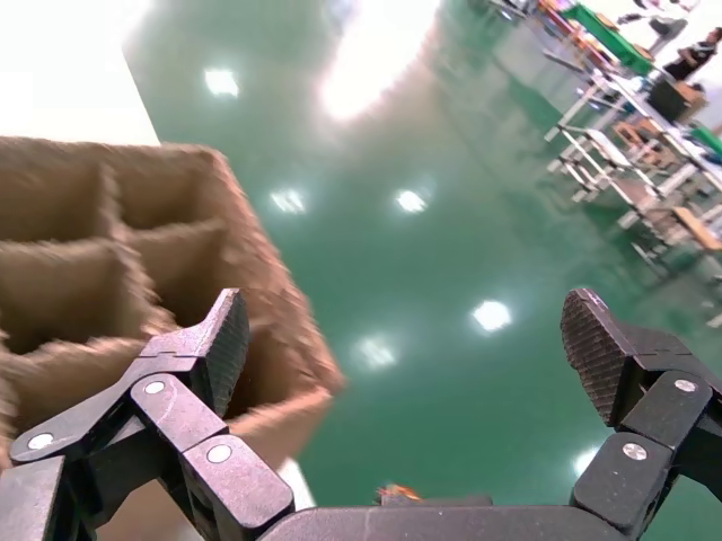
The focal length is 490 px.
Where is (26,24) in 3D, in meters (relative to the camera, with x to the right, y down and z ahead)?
(-0.558, -0.412, 0.828)

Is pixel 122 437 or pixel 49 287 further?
pixel 49 287

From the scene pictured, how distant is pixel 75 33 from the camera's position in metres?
0.88

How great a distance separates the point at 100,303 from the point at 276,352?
14.8 centimetres

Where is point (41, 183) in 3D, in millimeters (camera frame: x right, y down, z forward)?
(-251, -69, 389)

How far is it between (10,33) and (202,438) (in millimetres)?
979

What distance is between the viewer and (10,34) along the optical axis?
795 millimetres

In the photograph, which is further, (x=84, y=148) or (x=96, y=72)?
(x=96, y=72)

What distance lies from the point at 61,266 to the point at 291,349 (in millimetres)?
177

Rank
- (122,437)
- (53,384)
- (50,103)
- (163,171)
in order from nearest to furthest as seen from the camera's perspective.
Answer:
(122,437) → (53,384) → (163,171) → (50,103)

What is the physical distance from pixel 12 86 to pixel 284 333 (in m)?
0.65

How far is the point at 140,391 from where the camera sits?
9.7cm

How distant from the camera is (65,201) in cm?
41.0

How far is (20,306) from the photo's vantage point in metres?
0.36

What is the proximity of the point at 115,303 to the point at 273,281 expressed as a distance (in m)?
0.12

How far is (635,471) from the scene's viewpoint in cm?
7.4

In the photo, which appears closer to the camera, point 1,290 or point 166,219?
point 1,290

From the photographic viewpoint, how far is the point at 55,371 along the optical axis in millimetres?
310

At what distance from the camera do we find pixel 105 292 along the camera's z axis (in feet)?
1.29

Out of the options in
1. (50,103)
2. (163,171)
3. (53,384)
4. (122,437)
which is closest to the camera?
(122,437)

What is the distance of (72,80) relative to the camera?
806mm

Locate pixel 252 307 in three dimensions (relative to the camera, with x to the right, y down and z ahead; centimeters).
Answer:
(-9.4, 3.2, 42.5)

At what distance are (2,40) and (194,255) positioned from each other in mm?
637
